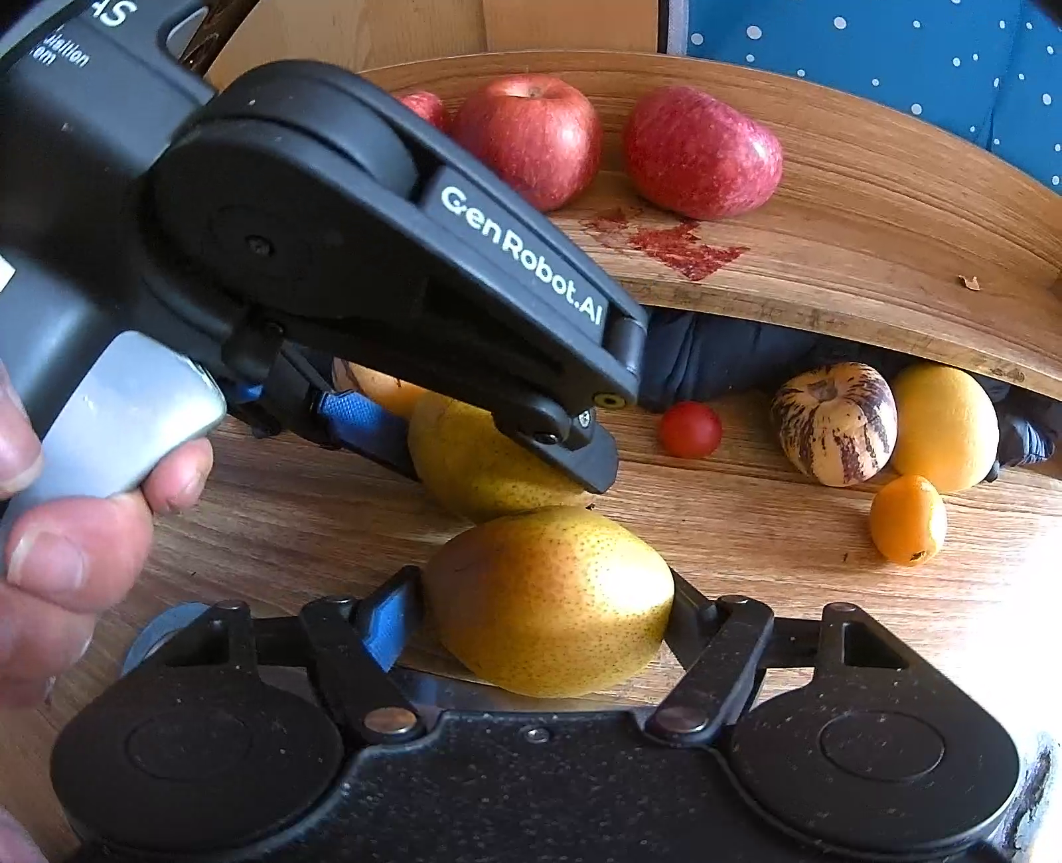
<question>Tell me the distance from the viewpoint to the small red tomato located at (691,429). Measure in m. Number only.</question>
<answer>0.184</answer>
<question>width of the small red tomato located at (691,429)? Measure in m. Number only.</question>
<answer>0.025</answer>
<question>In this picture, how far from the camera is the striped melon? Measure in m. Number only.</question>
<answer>0.153</answer>
